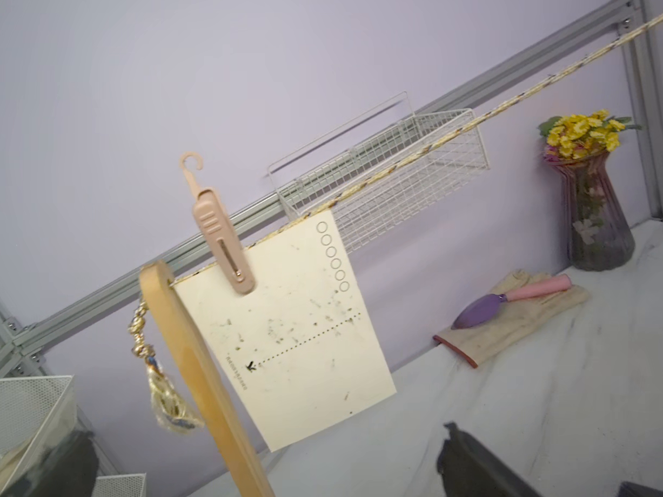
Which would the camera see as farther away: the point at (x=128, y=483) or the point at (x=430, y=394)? the point at (x=430, y=394)
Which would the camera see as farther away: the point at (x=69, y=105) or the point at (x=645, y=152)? the point at (x=645, y=152)
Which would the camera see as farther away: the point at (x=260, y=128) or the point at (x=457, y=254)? the point at (x=457, y=254)
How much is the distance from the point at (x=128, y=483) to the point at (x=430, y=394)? around 48.8 cm
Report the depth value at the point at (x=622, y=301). around 68.0 cm
